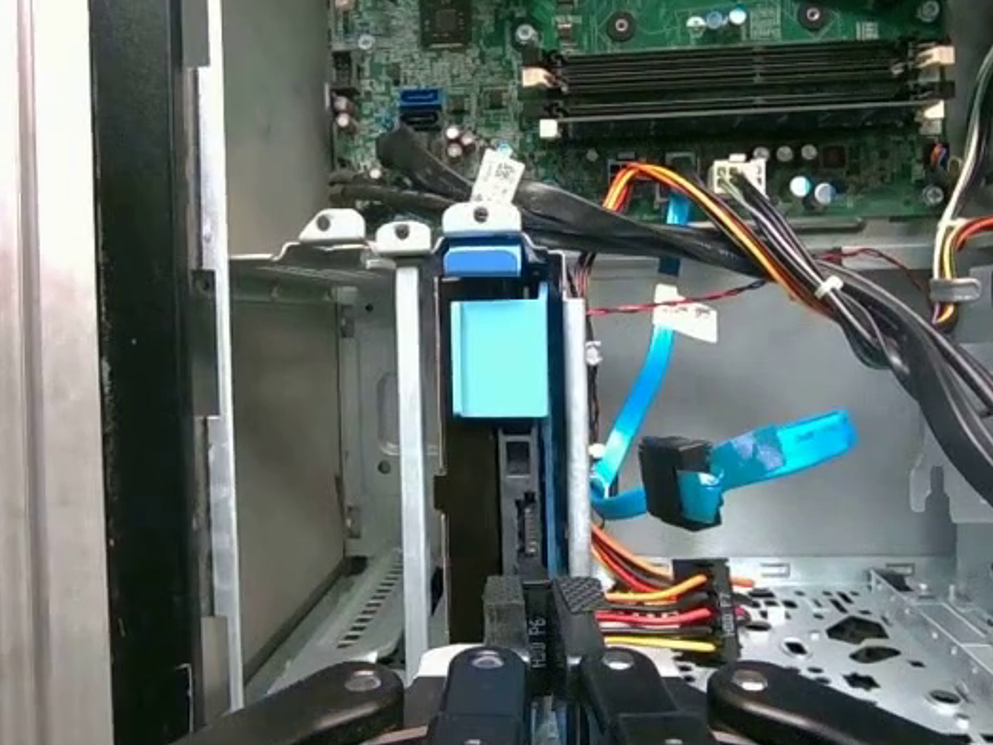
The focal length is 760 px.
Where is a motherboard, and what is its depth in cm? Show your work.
Position in the image: (577, 16)
Opposite edges: (332, 44), (944, 44)
Size in pixels = 944 - 332 = 612 px
True size ~ 23.8 cm
Depth = focal length * true size / size in pixels = 760 * 23.8 / 612 = 29.6 cm
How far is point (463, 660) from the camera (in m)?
0.114
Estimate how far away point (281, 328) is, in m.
0.264
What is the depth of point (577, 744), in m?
0.113
